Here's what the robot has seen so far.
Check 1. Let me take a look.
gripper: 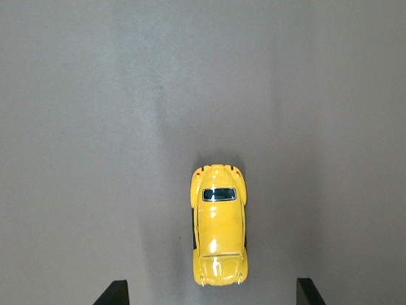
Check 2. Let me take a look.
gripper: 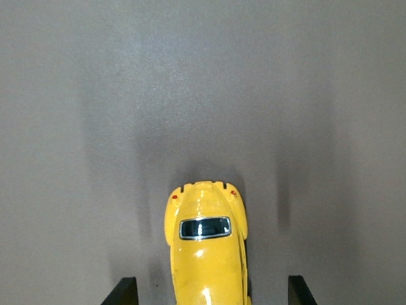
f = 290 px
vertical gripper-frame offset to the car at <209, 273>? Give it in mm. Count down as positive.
-13
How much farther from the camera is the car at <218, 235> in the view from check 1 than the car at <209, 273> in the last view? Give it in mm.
74
